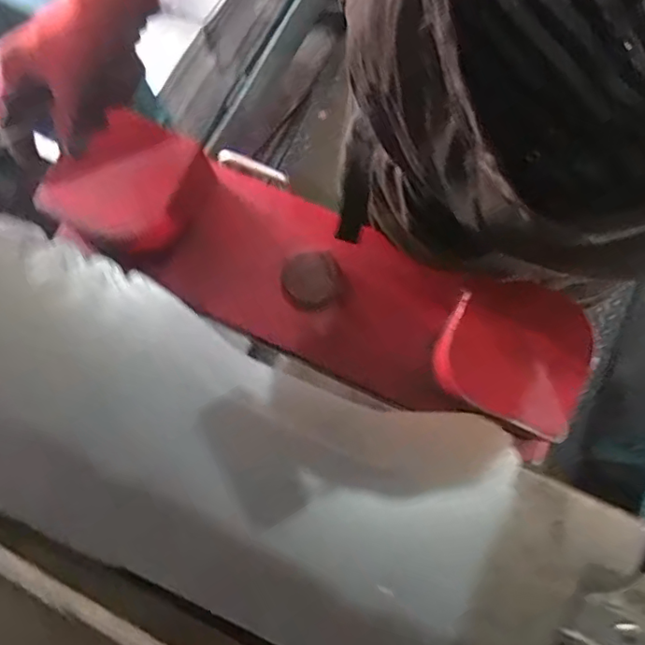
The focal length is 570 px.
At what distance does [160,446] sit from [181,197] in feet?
0.796

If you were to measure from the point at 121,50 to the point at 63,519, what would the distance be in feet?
1.273

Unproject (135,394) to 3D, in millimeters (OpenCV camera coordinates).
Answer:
(-185, 72, 563)

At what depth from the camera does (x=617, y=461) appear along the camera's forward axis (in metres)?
1.089

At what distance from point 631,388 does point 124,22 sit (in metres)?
1.089

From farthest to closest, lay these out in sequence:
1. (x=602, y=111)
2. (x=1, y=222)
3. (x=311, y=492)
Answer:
(x=1, y=222)
(x=311, y=492)
(x=602, y=111)

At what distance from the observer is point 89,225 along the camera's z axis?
52.5 centimetres

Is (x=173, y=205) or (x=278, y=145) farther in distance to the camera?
(x=278, y=145)

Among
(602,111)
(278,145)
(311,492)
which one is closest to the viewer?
(602,111)

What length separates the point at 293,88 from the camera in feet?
6.326

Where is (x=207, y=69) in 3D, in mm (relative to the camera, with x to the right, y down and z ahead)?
(-235, -520, 1172)

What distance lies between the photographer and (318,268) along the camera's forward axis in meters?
0.562

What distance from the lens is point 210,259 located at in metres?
0.578

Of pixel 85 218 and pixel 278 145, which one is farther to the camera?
pixel 278 145

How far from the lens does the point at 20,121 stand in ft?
1.443

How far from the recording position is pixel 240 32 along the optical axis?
1208mm

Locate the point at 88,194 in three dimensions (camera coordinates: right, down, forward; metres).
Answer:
(-0.216, -0.118, 0.527)

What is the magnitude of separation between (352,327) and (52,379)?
295 millimetres

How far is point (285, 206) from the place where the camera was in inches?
23.22

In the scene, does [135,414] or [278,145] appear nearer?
[135,414]

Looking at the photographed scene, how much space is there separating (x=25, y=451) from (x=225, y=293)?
232 millimetres

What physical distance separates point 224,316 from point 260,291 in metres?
0.045

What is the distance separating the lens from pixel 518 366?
47.9cm
